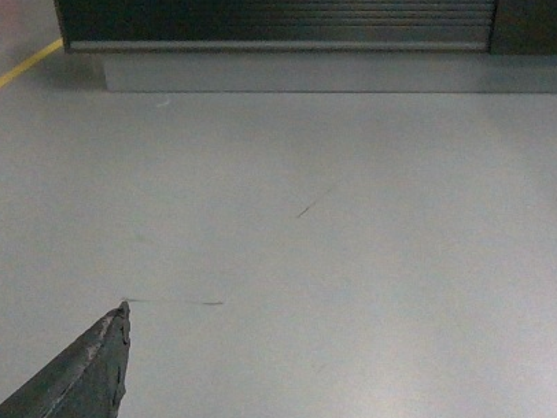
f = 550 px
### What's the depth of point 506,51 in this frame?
about 1648 mm

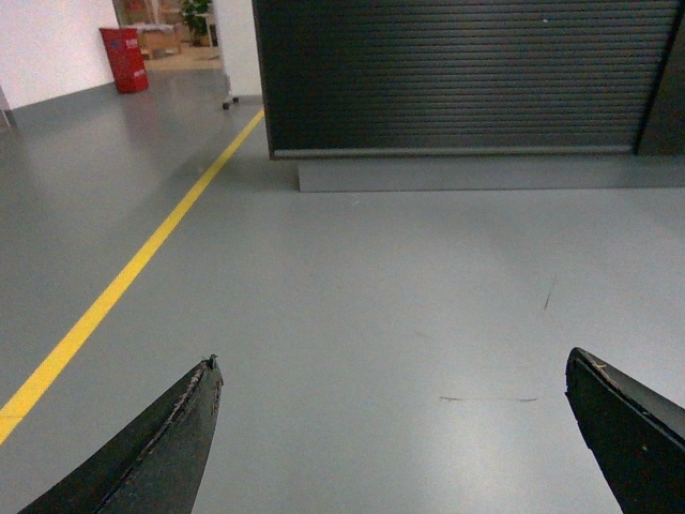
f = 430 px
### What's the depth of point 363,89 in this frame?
about 1482 mm

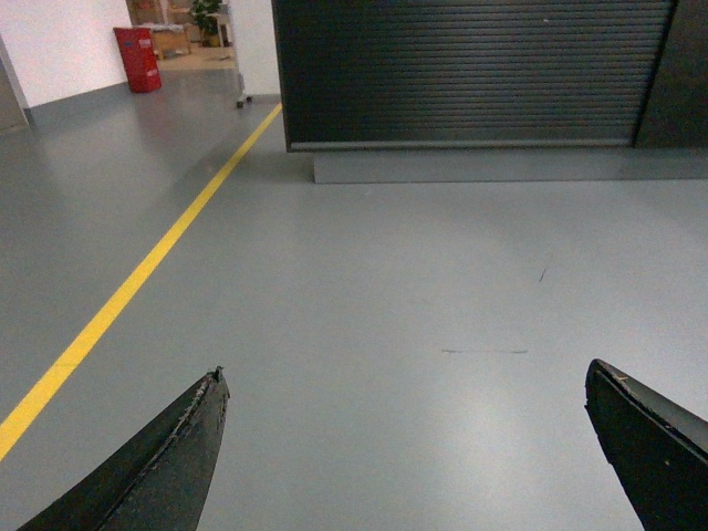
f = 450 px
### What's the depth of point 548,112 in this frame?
about 1650 mm

